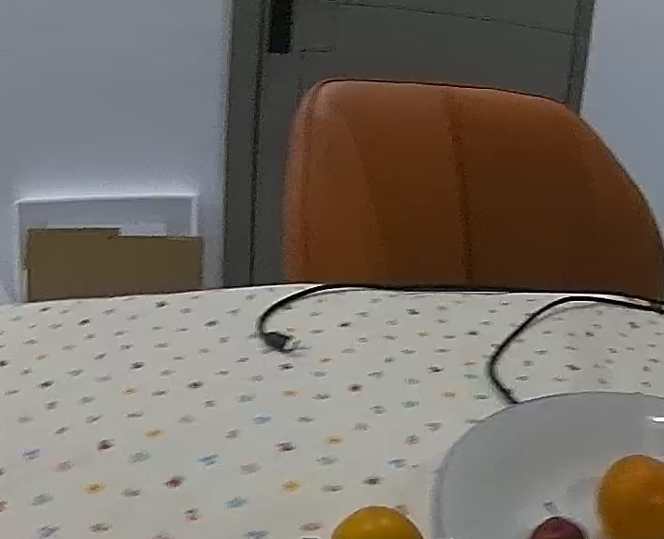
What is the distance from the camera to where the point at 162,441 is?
0.321m

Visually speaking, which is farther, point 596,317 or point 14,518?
point 596,317

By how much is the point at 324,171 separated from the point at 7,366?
0.306m

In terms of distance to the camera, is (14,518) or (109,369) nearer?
(14,518)

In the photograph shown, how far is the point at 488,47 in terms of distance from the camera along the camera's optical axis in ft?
5.398

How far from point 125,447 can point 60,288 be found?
1424mm

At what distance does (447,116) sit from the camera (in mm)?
723

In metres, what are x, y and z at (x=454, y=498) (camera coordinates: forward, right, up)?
(0.235, 0.044, -0.082)

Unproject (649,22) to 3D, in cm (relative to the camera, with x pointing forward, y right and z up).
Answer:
(138.1, 69.6, 59.0)

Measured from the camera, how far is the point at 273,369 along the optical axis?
399 mm

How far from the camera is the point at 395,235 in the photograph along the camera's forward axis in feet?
2.115

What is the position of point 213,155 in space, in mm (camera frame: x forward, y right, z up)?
(1656, -287, 284)

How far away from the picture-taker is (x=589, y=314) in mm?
511

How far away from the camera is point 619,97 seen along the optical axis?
1.527 metres

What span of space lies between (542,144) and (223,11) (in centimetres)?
106.1

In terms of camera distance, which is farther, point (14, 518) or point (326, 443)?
point (326, 443)

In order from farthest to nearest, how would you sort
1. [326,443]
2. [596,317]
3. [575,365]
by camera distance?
[596,317], [575,365], [326,443]

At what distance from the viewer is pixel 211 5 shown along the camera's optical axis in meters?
1.544

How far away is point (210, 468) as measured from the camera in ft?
0.997

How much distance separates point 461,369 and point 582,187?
0.417 m

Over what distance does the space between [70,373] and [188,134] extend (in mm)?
1321

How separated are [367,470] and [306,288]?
222mm

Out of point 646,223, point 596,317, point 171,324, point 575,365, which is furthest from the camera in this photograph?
point 646,223
